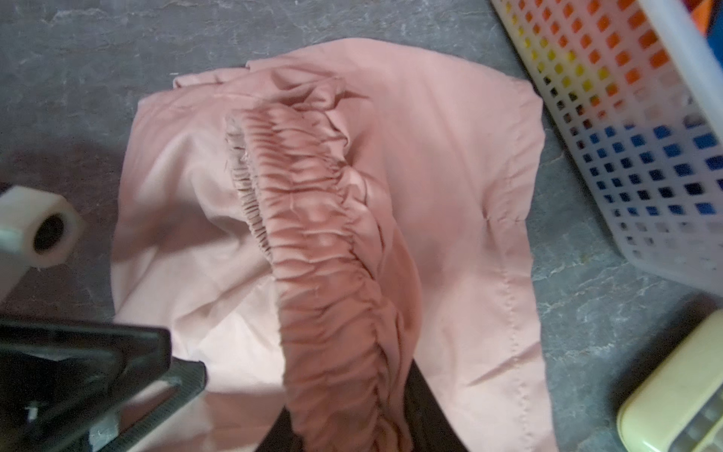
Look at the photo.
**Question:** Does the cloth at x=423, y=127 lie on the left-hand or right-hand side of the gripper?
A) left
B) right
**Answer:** B)

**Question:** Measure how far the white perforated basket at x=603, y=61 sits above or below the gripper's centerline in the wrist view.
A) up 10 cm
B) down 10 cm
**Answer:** A)

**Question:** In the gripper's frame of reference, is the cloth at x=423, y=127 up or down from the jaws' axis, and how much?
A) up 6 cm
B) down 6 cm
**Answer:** A)

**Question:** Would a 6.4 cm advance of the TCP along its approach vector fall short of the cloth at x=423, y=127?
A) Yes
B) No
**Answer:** A)

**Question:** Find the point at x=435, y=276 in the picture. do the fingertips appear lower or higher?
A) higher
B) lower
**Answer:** B)

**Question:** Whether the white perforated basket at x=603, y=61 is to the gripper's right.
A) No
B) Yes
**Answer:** B)

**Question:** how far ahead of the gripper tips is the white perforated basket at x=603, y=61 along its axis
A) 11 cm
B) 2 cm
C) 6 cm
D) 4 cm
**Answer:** A)

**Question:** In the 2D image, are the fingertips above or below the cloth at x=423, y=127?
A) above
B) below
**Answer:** B)

